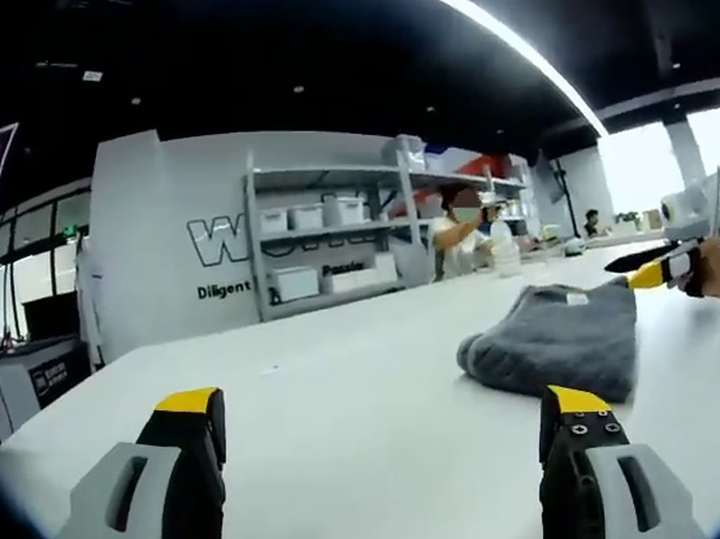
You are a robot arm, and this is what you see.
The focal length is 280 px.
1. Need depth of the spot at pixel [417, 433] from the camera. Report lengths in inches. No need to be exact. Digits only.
7
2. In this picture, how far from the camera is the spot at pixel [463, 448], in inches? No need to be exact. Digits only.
6
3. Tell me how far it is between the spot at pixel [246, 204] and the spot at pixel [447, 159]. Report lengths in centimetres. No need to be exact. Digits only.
315
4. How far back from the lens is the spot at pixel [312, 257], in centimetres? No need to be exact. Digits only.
284
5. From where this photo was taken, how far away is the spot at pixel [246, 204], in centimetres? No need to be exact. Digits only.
256
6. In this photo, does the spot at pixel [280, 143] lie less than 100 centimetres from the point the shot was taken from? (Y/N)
N.
